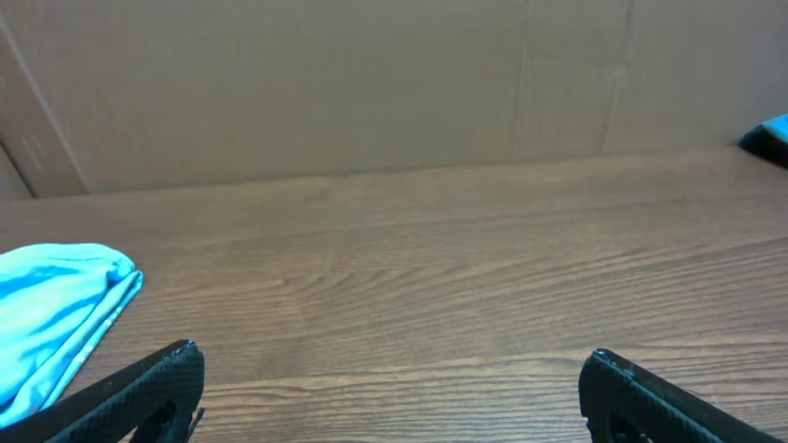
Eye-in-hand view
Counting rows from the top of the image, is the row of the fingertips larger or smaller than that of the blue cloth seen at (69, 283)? The row number is larger for the fingertips.
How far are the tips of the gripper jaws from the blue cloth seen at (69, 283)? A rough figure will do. Around 39 centimetres, I'd say.
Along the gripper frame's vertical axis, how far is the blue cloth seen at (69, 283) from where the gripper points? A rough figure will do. It's 13 centimetres down in the gripper's frame.
